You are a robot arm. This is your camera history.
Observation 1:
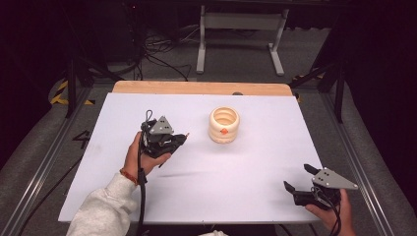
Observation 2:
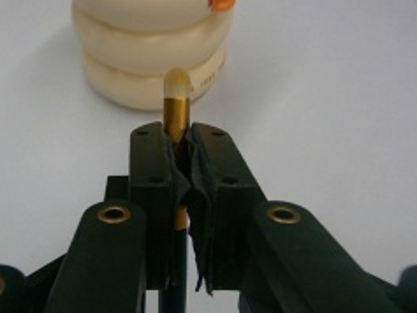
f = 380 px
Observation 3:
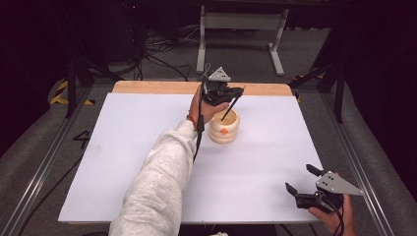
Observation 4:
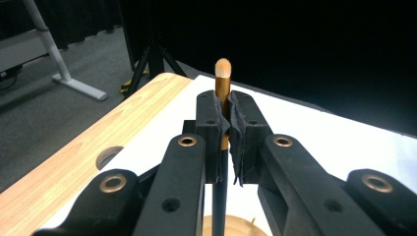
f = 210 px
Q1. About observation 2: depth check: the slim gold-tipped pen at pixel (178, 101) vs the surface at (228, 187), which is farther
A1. Of the two, the slim gold-tipped pen at pixel (178, 101) and the surface at (228, 187), the farther is the slim gold-tipped pen at pixel (178, 101).

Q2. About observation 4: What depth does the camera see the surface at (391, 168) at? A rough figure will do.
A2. The surface at (391, 168) sits 31 cm from the camera.

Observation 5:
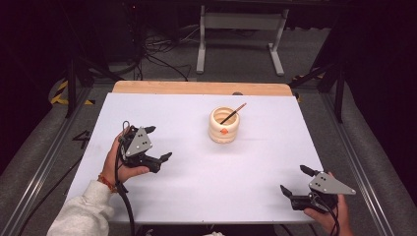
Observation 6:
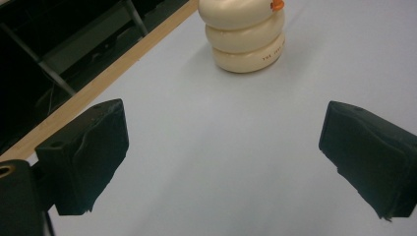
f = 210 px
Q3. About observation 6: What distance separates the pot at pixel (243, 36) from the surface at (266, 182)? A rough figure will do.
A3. Straight-line distance, the pot at pixel (243, 36) to the surface at (266, 182): 16 cm.

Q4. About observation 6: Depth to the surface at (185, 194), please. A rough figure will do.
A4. The surface at (185, 194) has a depth from the camera of 21 cm.

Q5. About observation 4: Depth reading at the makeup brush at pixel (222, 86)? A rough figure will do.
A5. In camera coordinates, the makeup brush at pixel (222, 86) has a depth of 11 cm.

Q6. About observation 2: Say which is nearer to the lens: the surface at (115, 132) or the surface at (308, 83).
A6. Between the surface at (115, 132) and the surface at (308, 83), the one that comes first in depth is the surface at (115, 132).

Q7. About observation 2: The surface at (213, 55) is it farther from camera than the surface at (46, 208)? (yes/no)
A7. yes

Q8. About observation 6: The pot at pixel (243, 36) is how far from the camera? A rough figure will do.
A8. Measured from the camera, the pot at pixel (243, 36) is 25 cm away.

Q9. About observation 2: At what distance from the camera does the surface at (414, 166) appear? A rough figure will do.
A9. The surface at (414, 166) lies at roughly 26 cm from the camera.

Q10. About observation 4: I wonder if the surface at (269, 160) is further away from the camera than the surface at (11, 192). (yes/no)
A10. no

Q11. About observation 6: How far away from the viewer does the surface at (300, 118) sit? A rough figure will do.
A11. The estimated depth of the surface at (300, 118) from the camera is 23 cm.

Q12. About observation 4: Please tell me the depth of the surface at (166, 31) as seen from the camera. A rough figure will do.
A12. In camera coordinates, the surface at (166, 31) has a depth of 123 cm.

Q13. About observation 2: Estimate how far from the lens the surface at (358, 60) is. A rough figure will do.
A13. In camera coordinates, the surface at (358, 60) has a depth of 32 cm.

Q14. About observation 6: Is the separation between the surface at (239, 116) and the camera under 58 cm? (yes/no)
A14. yes

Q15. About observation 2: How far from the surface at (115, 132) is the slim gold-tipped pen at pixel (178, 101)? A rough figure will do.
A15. The real-world distance between the slim gold-tipped pen at pixel (178, 101) and the surface at (115, 132) is approximately 15 cm.

